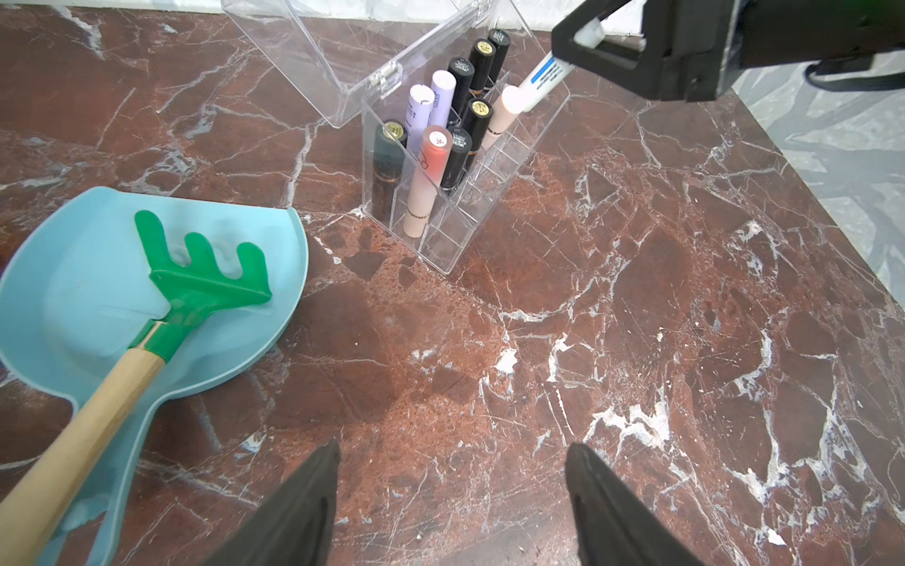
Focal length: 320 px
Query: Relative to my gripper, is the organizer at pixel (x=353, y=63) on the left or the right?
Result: left
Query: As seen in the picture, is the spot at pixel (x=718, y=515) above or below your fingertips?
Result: below
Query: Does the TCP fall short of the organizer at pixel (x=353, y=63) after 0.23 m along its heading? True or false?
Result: true
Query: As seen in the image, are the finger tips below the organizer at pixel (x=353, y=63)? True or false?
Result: true
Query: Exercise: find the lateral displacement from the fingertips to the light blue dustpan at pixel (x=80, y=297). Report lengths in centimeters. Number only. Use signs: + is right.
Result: -22.1
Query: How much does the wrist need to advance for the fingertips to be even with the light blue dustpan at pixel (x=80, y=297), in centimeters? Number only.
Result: 10.2
